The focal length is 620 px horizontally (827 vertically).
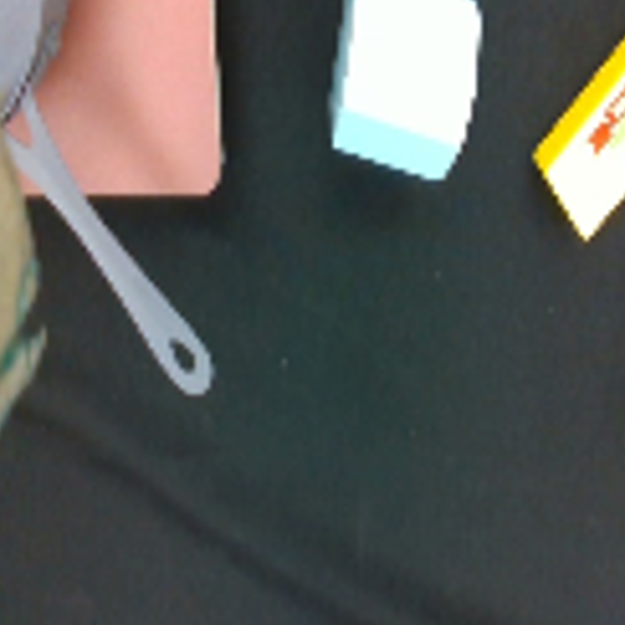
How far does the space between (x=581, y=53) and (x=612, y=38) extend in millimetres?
15

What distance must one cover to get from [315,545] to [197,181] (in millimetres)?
191

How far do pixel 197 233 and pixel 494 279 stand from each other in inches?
6.28

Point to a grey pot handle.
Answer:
(120, 268)

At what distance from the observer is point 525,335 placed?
34.7cm

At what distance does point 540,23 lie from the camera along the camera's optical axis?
300 mm

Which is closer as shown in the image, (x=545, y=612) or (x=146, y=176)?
(x=146, y=176)

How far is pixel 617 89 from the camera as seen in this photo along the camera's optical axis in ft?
0.956

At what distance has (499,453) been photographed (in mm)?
368

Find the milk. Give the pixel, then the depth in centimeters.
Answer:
(407, 79), 24.2 centimeters

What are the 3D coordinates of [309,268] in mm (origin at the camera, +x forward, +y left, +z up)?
(333, 1, 17)

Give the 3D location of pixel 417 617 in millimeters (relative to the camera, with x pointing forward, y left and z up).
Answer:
(402, -67, -147)

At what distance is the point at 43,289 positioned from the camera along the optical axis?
33.2 centimetres

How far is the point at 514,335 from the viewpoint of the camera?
0.347m

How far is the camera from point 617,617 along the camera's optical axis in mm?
405

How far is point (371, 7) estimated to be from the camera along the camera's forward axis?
0.239m

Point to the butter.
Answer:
(601, 130)

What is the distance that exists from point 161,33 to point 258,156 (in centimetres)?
6.8

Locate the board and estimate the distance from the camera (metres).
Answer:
(130, 89), 0.271 metres
